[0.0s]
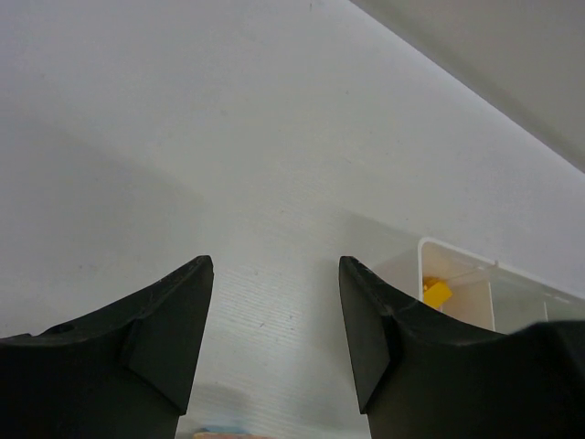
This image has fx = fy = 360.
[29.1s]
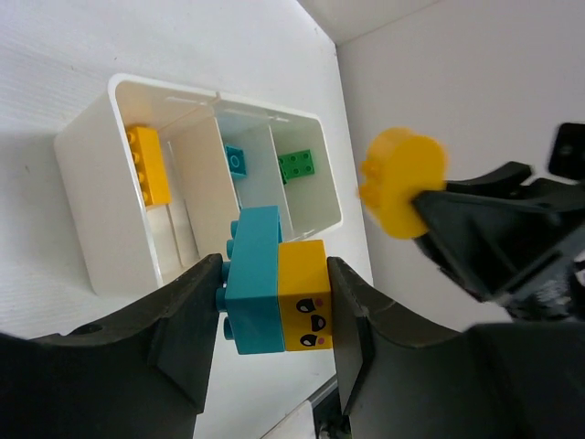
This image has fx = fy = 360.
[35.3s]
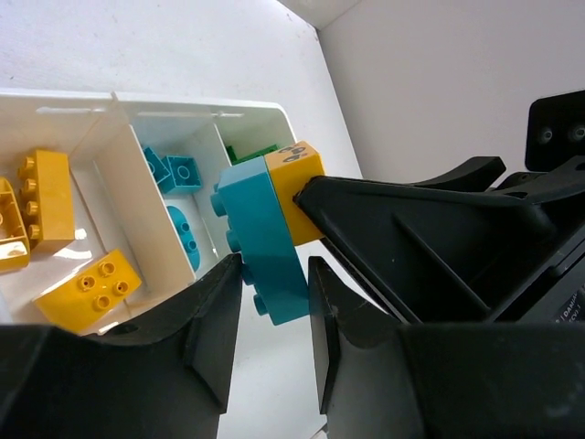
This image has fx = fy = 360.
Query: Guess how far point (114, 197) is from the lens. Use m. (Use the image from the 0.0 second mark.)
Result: 0.283 m.
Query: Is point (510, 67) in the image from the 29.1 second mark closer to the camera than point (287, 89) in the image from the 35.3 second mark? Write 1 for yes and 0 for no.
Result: 0
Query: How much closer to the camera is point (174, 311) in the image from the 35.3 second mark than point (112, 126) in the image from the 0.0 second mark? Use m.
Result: 0.213 m.
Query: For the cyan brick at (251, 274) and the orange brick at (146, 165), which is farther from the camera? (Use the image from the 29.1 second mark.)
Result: The orange brick.
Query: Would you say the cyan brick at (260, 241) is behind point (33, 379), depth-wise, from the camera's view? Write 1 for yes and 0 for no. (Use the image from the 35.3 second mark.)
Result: 1
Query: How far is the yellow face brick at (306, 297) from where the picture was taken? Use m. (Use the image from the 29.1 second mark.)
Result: 0.123 m.
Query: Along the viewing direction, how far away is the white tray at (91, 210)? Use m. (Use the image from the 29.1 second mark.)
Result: 0.238 m.
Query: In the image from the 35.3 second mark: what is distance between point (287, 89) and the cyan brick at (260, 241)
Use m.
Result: 0.526 m.
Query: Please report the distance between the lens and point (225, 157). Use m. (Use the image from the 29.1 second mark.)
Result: 0.315 m.
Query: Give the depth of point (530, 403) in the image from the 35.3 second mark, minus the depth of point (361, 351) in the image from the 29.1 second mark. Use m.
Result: -0.049 m.
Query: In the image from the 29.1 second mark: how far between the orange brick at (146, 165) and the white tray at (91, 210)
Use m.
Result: 0.062 m.
